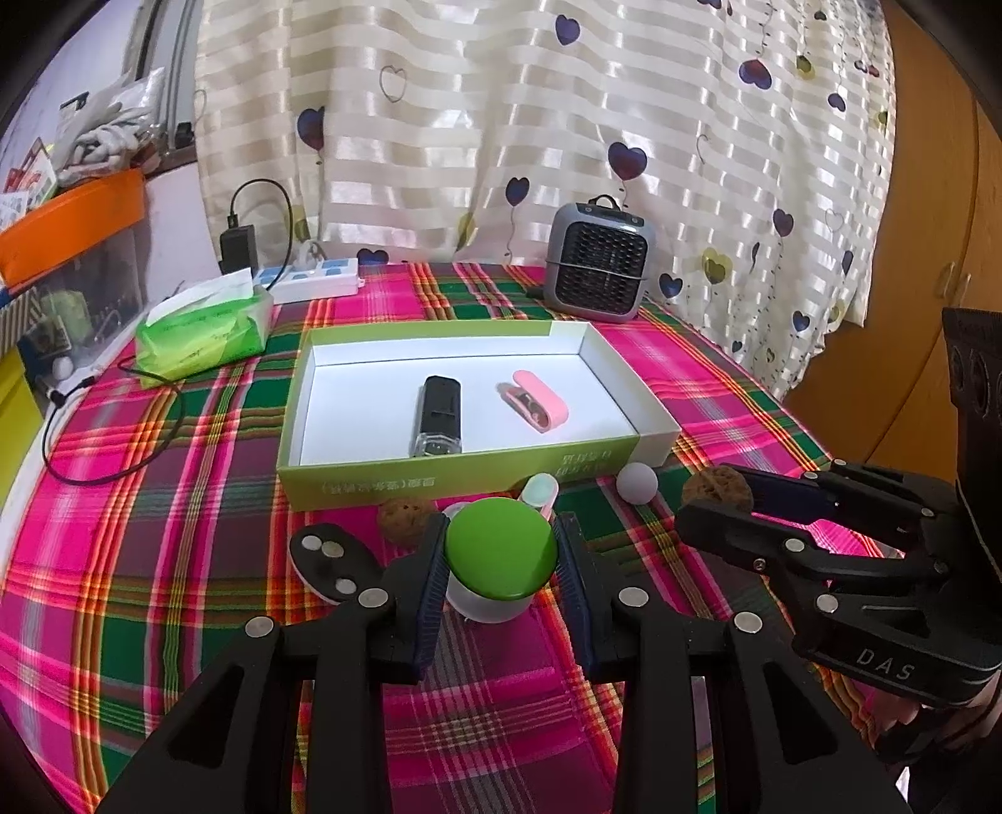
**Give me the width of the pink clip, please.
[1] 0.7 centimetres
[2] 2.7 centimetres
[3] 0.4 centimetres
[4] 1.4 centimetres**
2

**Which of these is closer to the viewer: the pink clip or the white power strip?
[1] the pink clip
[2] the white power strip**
1

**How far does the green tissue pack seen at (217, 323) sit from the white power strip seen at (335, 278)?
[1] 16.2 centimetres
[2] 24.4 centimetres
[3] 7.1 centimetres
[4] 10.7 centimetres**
1

